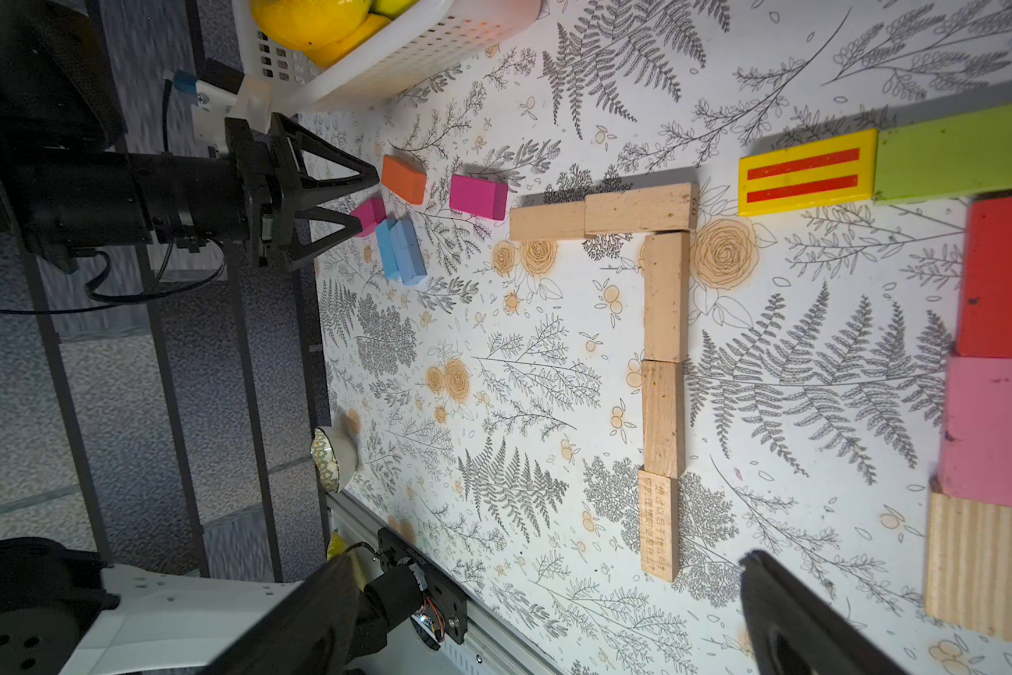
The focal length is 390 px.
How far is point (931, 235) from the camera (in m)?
0.181
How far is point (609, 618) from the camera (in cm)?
34.0
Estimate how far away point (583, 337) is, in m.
0.313
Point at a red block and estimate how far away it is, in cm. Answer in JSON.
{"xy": [998, 311], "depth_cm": 16.2}
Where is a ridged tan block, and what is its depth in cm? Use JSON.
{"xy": [975, 532], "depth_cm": 17.7}
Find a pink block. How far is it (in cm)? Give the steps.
Position in the image: (998, 391)
Edge pixels: (987, 502), (1001, 358)
Apparent size = sqrt((1001 - 987)**2 + (502 - 358)**2) = 145 px
True size ~ 6.0 cm
Depth = focal length * true size / apparent size = 390 * 6.0 / 145 = 16.1 cm
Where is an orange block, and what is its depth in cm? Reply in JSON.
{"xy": [401, 178], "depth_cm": 41.2}
